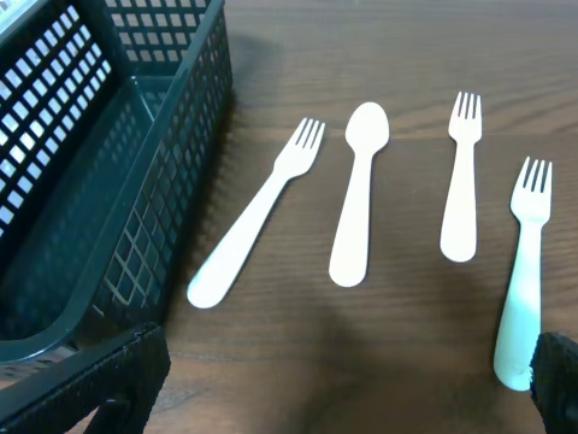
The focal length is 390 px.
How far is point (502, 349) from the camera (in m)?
0.21
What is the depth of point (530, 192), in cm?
27.5
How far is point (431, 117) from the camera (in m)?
0.33
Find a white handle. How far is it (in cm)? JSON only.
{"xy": [520, 321], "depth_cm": 21.8}
